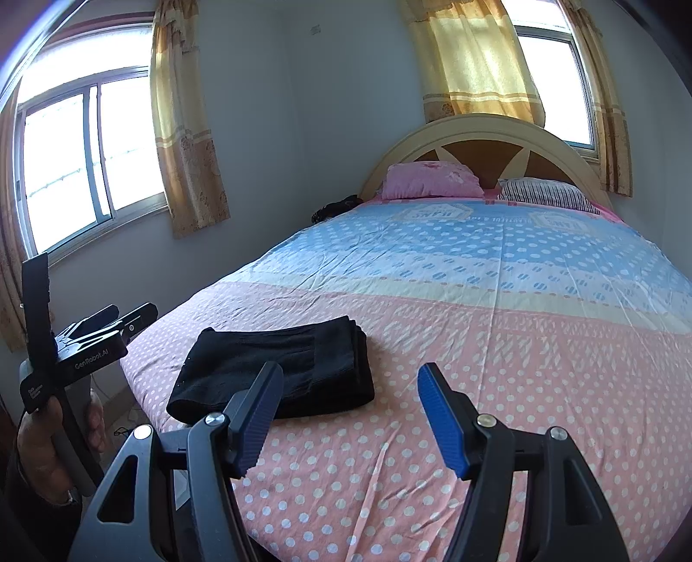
The depth of pixel (267, 210) is 1.847 m.
Between pixel (441, 293) and the blue bedsheet near (498, 242), the greater distance from the camera belongs to the blue bedsheet near (498, 242).
When pixel (553, 144) and pixel (234, 120) are compared by camera distance, the farther is pixel (234, 120).
Pixel (265, 127) is at a depth of 1.679 m.
